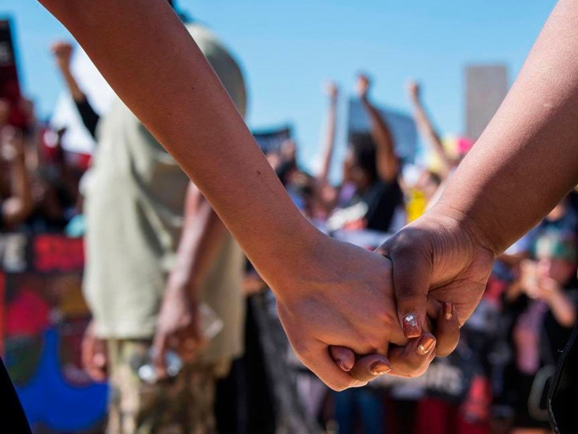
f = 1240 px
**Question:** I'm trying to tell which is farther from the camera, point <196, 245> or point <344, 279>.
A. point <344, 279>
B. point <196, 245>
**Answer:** B.

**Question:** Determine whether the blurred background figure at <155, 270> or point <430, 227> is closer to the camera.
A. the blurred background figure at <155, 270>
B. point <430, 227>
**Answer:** B.

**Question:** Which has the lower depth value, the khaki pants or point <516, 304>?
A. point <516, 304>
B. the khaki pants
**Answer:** B.

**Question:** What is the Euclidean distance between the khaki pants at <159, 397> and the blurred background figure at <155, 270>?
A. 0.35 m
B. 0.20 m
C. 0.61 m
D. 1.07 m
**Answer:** A.

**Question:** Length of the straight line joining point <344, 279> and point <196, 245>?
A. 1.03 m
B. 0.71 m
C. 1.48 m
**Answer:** A.

